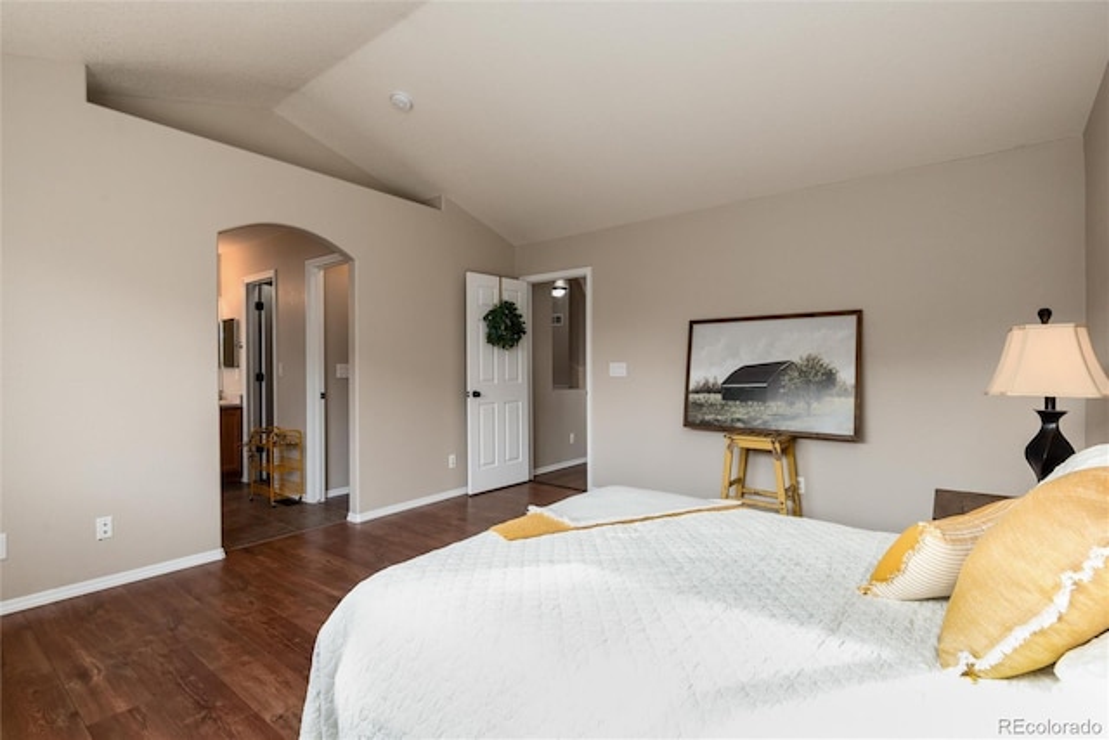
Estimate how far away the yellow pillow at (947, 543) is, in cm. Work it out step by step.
Endpoints: (860, 591), (1015, 499)
Real size ≈ 40.5 cm
Size in the image = √((1015 - 860)² + (591 - 499)²) = 180 px
Focal length ≈ 540 px
Depth = focal length × real size / size in the image = 540 × 40.5 / 180 = 121.5 cm
